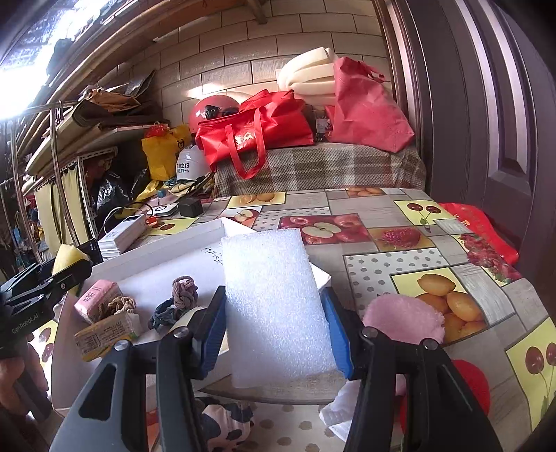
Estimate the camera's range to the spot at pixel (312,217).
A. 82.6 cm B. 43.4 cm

B. 43.4 cm

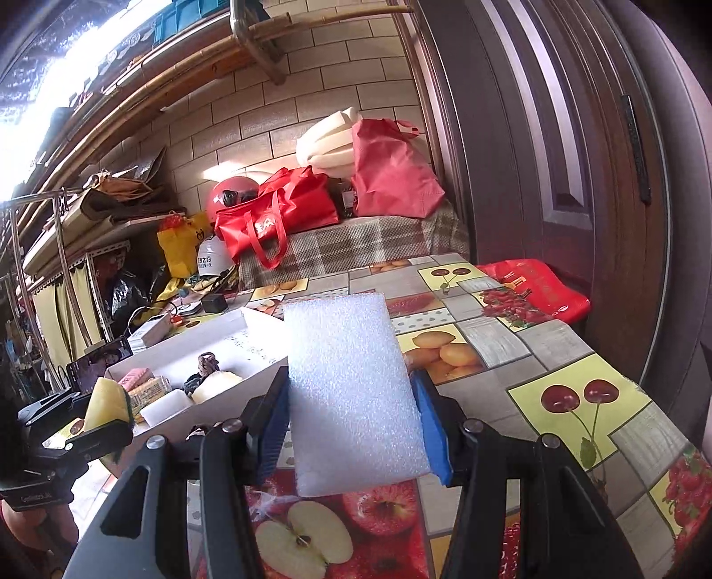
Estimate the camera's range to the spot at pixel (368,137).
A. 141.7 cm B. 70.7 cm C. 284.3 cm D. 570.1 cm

B. 70.7 cm

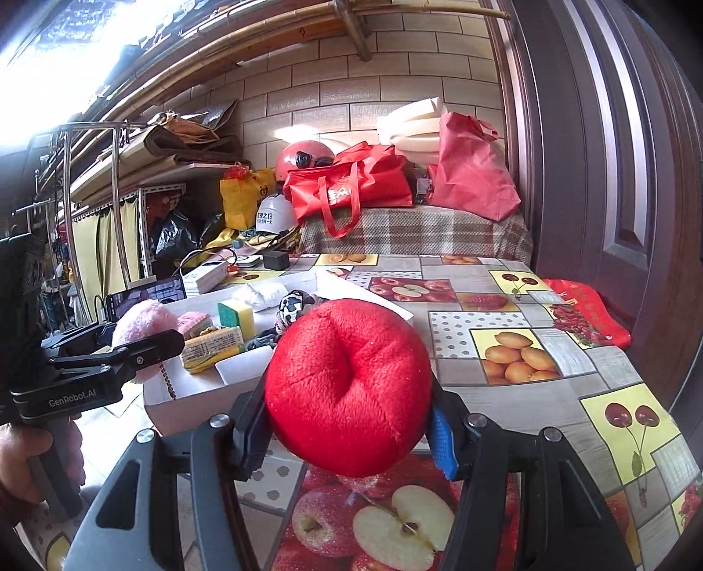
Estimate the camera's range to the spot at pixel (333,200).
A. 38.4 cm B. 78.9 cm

B. 78.9 cm

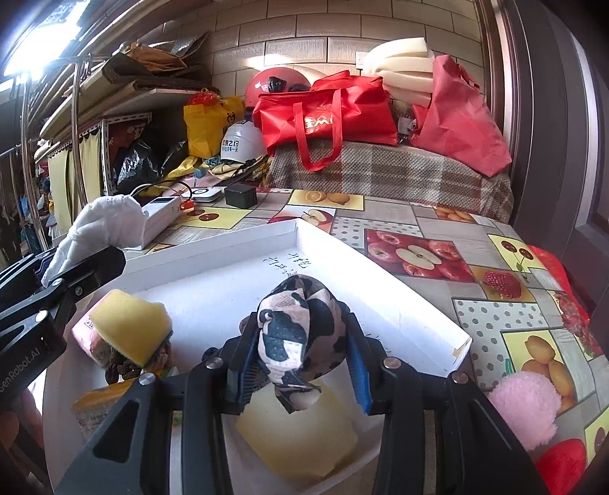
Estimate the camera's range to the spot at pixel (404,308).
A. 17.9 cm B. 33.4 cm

A. 17.9 cm

